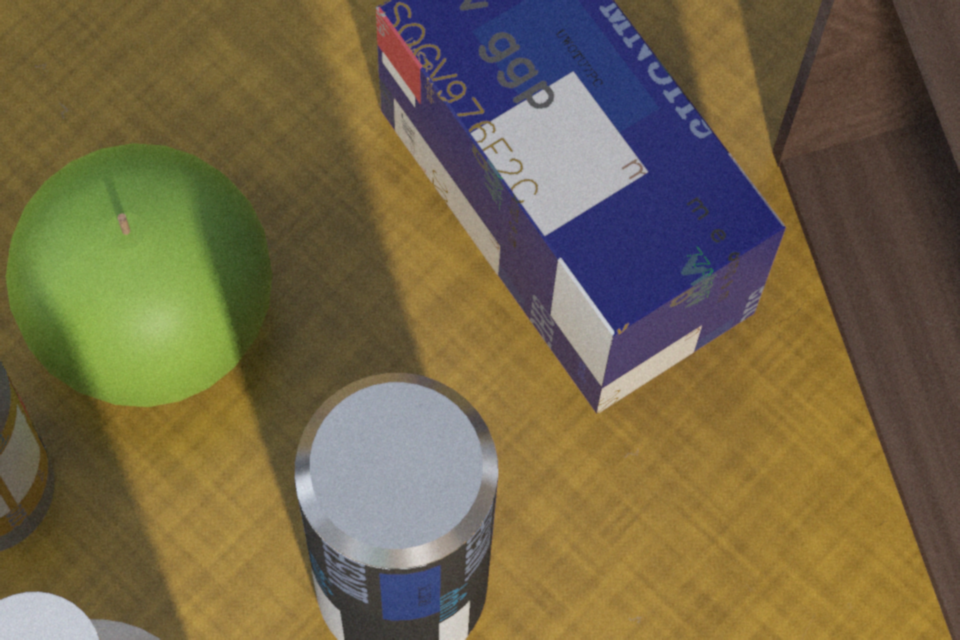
> I'm wondering how far the can at column 398, row 509 is from the box at column 579, row 178.
Options: 6.7 cm | 14.0 cm | 3.2 cm
14.0 cm
> For this image, determine the depth of pixel column 450, row 565.
Options: 64.5 cm | 30.6 cm
64.5 cm
> Does the gap between the lens and the can at column 398, row 509 exceed 100 cm?
Options: Yes | No
No
> What's the z-distance of the box at column 579, row 178 from the camera?
Options: 127.4 cm | 72.6 cm | 223.6 cm | 41.4 cm
72.6 cm
> Depth estimate for pixel column 235, row 384, please.
Options: 144.4 cm | 23.0 cm | 78.3 cm | 42.5 cm
78.3 cm
> Find the depth of pixel column 587, row 218.
Options: 147.5 cm | 72.2 cm
72.2 cm
